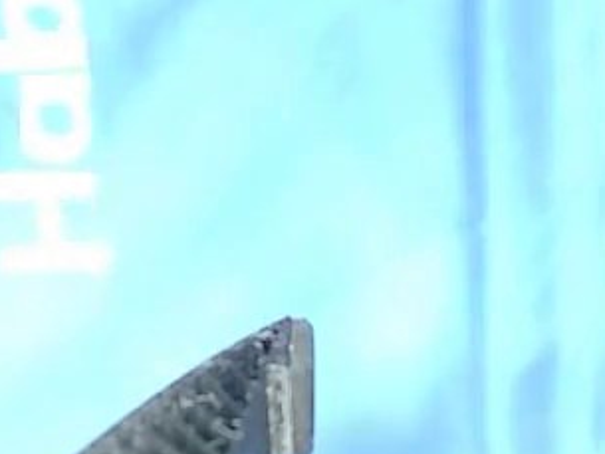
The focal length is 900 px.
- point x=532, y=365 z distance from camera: 17.7 cm.
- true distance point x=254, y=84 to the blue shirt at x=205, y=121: 1.2 cm.
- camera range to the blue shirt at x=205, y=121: 17.7 cm.
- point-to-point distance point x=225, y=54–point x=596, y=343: 9.2 cm.
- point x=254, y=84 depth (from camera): 17.4 cm.
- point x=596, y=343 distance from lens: 17.7 cm.
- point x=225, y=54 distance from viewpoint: 17.3 cm.
